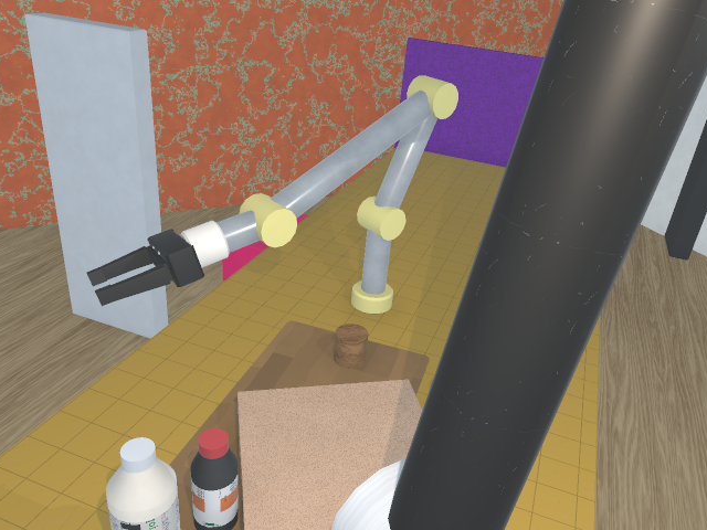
the bottle at x=143, y=490 distance to camera: 546 millimetres
dist the cylinder at x=350, y=346 to the bottle at x=143, y=490: 409 millimetres
farther of pixel x=581, y=489 and the cylinder at x=350, y=346: the cylinder at x=350, y=346
distance pixel x=581, y=489 to pixel x=260, y=380: 464 millimetres
viewer distance to pixel x=607, y=322: 2619 millimetres
farther target (pixel x=316, y=388, pixel x=144, y=233): pixel x=144, y=233
pixel x=181, y=271 distance from lens: 735 millimetres
pixel x=186, y=499/pixel x=260, y=380 farther from lens: pixel x=260, y=380
